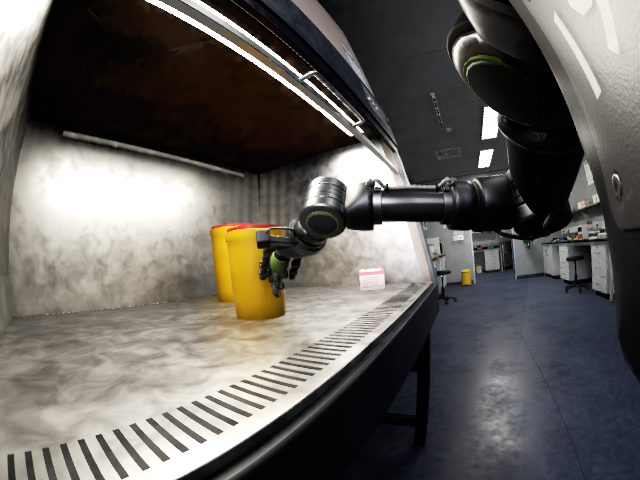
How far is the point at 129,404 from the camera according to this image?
0.167 meters

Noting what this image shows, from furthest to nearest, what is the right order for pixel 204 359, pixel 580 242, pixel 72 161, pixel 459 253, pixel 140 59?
pixel 459 253, pixel 580 242, pixel 72 161, pixel 140 59, pixel 204 359

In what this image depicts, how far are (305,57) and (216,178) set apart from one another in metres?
0.874

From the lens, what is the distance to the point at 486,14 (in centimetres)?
6.6

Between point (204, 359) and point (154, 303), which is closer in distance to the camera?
point (204, 359)

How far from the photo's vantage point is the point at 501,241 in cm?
774.5

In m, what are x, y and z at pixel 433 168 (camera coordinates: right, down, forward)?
(2.547, -1.604, 5.493)

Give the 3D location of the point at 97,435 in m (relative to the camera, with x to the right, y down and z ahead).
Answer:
(-0.163, 0.144, 0.109)

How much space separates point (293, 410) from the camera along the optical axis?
0.192m

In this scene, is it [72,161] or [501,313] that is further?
[501,313]

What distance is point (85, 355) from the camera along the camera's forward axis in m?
0.262

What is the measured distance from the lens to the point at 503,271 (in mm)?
7205

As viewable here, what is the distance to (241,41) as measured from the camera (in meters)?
0.308

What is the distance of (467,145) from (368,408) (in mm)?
5063

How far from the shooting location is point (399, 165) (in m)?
1.052

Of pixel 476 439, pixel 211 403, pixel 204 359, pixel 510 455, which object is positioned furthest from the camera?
pixel 476 439

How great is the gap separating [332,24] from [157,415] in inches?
59.38

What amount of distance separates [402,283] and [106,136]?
130.6cm

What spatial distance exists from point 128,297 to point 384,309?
0.861 m

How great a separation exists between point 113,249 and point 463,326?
3.266m

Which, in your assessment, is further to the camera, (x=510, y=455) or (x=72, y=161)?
(x=510, y=455)

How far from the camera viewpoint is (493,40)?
79 mm

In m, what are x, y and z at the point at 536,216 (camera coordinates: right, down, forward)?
(0.257, -0.028, 0.244)
